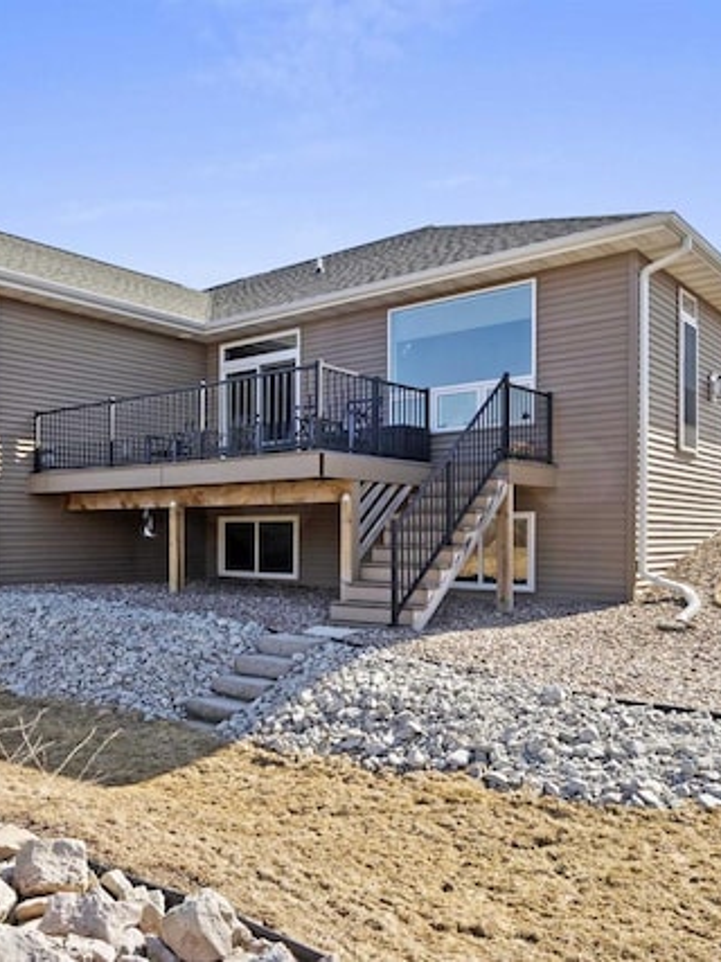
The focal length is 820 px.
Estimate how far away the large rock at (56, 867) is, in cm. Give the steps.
Edge pixels: (11, 869), (91, 869)
Physical size ≈ 34.4 cm
Apparent size = 91 - 11 = 80 px
Depth = focal length · physical size / apparent size = 820 · 34.4 / 80 = 352.6 cm
